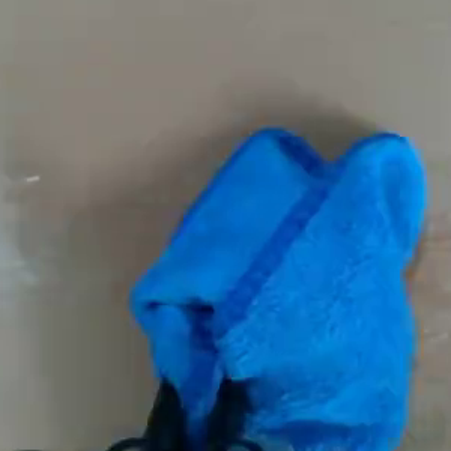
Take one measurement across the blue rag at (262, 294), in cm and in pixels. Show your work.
Real size ≈ 6.8 cm
Endpoints: (137, 284), (408, 306)
Apparent size = √((408 − 137)² + (306 − 284)²) = 272 px
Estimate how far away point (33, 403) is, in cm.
18.1
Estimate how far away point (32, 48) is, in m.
0.146
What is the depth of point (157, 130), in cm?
15.4
